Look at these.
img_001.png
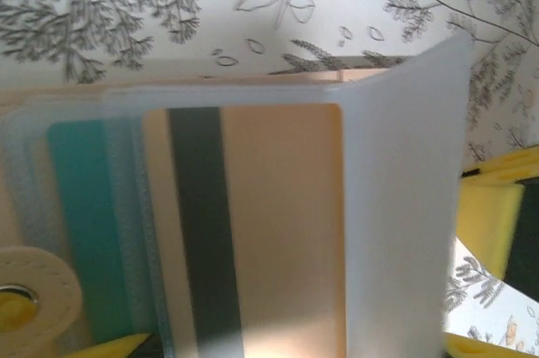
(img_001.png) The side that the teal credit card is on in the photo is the left.
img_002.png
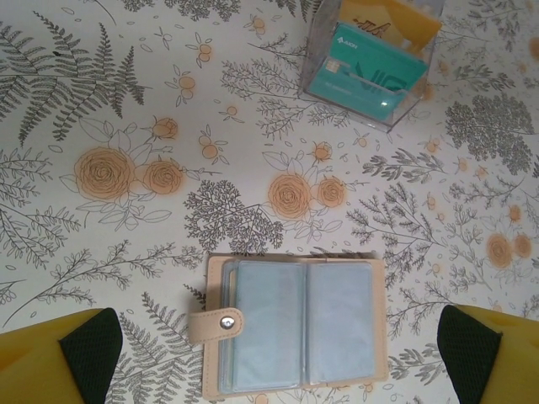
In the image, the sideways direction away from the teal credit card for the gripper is left.
